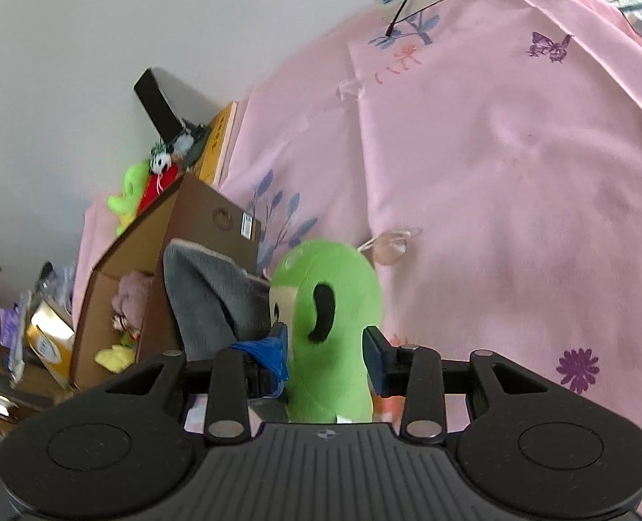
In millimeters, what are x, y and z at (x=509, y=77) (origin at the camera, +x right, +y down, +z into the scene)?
(164, -159, 228)

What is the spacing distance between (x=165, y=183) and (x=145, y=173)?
0.418ft

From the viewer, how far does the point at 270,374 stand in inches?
4.20

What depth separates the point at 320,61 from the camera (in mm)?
469

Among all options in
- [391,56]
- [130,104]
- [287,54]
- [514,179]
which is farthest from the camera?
[130,104]

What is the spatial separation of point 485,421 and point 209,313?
0.204 m

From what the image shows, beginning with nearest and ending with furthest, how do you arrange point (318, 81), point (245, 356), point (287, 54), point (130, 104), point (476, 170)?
point (245, 356) → point (476, 170) → point (318, 81) → point (287, 54) → point (130, 104)

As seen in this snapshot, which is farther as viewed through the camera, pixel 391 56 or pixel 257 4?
pixel 257 4

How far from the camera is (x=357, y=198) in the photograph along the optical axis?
0.959ft

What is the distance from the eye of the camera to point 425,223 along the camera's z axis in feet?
0.775

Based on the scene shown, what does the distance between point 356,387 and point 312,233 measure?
17.4 centimetres

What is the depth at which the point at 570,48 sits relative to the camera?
0.626 feet

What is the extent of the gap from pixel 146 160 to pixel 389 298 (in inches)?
29.35

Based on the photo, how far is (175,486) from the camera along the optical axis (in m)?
0.046

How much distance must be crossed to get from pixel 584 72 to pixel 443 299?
22.5 cm

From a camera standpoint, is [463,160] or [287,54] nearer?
[463,160]

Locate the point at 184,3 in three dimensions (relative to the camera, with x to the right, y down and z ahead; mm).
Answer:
(-243, -447, 426)

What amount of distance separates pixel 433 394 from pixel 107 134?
85.6 centimetres

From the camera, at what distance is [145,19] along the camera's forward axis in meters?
0.435

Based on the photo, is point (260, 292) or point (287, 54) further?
point (287, 54)

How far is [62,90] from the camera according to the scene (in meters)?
0.516

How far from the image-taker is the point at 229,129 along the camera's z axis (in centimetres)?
56.9

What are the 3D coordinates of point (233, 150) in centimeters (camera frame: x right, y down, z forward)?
(-14.1, -17.6, 50.7)
